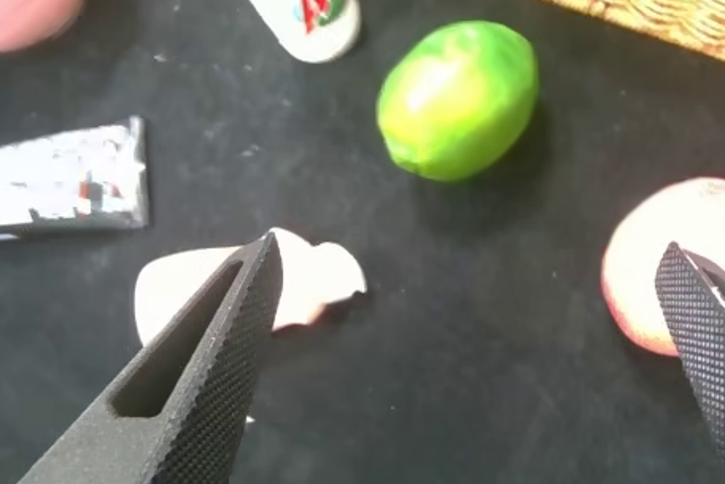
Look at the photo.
**Suppose the fingers open to 5.6 inches. Is the green lime narrow enough to slip between them? (Y/N)**
Y

**To get the green lime to the peach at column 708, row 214, which way does it have to go in the frame: down or up?**
down

**Which direction, right or left, would a robot push the peach to get it to the green lime?**
left

